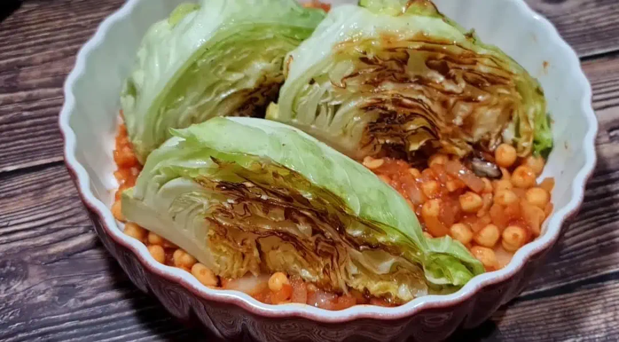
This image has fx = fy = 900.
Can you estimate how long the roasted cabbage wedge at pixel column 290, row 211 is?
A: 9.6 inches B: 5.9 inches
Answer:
B
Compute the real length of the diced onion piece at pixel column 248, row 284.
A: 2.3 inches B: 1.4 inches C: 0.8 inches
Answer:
C
